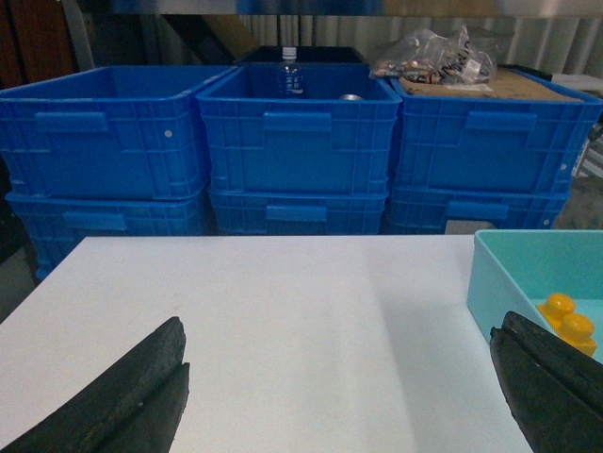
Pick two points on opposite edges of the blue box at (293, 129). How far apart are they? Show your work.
Actual size ≈ 28.6 cm
Edges: (207, 129), (391, 129)
Size in pixels = 391 - 207 = 184 px
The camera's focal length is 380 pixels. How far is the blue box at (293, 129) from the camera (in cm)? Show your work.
Distance = focal length × actual size / size in pixels = 380 × 28.6 / 184 = 59.1 cm
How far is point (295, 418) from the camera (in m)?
0.346
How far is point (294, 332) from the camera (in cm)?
44.1
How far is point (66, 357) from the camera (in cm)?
40.9
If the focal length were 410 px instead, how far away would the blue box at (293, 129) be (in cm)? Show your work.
Distance = focal length × actual size / size in pixels = 410 × 28.6 / 184 = 63.7 cm
